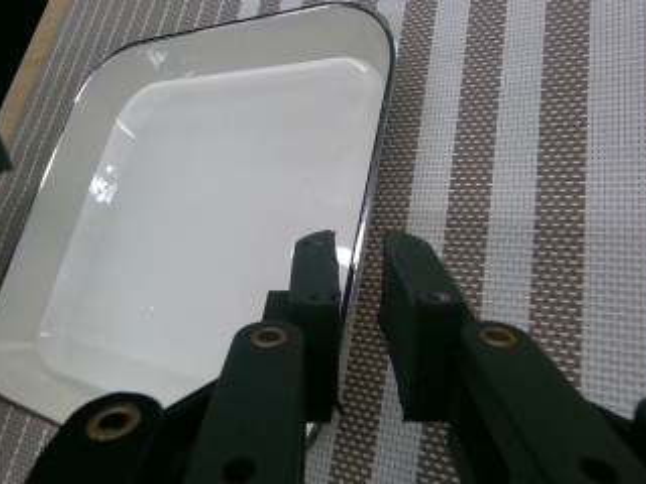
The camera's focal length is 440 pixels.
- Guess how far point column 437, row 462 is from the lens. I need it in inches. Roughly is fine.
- Roughly 4 in from the viewpoint.
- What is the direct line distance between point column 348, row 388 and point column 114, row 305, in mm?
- Close to 102 mm.
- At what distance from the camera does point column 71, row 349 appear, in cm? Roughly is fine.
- Its depth is about 17 cm.
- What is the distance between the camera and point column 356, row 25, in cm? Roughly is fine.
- Close to 14 cm.
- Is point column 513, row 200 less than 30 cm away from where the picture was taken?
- Yep
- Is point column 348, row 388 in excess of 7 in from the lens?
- Nope
